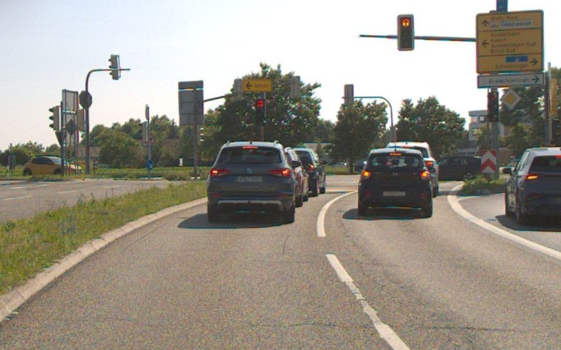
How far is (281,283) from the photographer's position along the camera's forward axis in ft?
37.6

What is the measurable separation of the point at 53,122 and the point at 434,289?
40386mm

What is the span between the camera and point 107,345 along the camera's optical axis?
7.76 meters

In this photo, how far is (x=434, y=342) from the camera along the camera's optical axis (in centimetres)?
830

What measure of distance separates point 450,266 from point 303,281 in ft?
8.77

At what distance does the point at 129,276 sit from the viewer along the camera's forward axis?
11737 millimetres

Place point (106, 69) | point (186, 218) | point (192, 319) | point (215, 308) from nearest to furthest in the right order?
point (192, 319)
point (215, 308)
point (186, 218)
point (106, 69)

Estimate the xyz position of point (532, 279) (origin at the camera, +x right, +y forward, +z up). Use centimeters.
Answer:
(289, 1235, -115)

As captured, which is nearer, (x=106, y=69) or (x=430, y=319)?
(x=430, y=319)

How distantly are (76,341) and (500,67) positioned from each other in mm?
34836

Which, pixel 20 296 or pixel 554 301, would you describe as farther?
pixel 554 301

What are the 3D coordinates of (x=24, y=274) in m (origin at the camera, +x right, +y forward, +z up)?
(-2.70, 10.74, -1.01)

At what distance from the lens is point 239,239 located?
55.3ft

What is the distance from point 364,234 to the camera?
18.2 meters

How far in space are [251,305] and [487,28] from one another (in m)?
32.9

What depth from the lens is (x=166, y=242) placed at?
52.7 ft

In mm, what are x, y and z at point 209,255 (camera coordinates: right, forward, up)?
(-978, 14307, -1062)

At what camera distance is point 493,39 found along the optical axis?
1611 inches

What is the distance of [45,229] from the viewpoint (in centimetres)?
1600

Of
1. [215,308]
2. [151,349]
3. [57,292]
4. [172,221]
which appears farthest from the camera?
[172,221]

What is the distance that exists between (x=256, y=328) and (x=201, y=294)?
2000 mm

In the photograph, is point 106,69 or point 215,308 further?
point 106,69

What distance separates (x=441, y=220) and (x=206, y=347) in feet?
48.8
